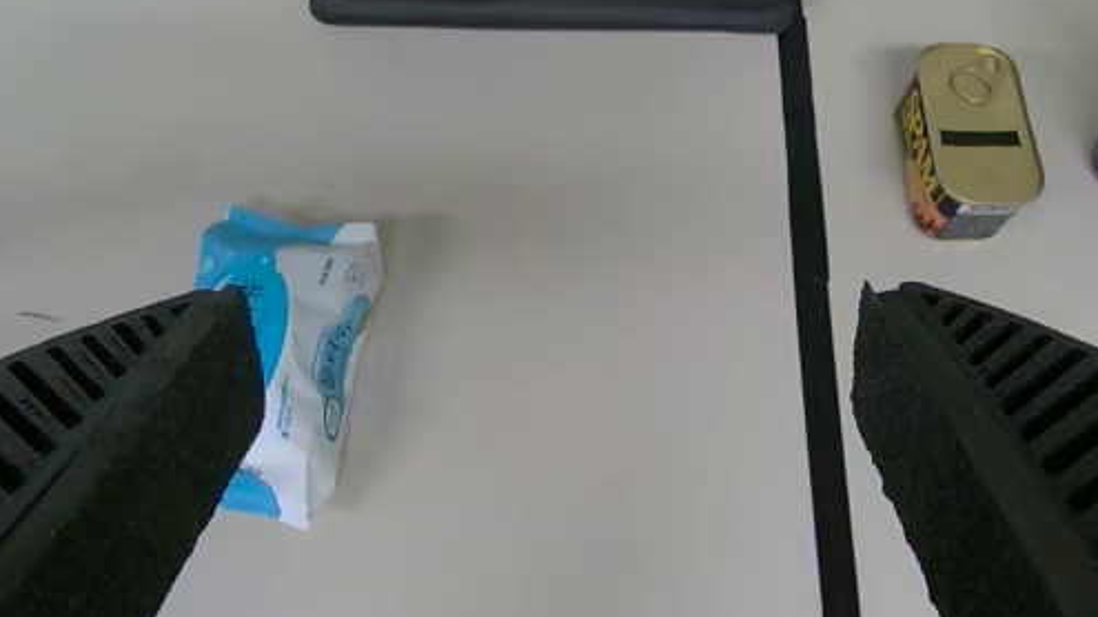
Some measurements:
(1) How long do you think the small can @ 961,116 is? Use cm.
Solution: 10.9 centimetres
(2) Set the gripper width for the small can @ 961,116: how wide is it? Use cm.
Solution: 6.5 centimetres
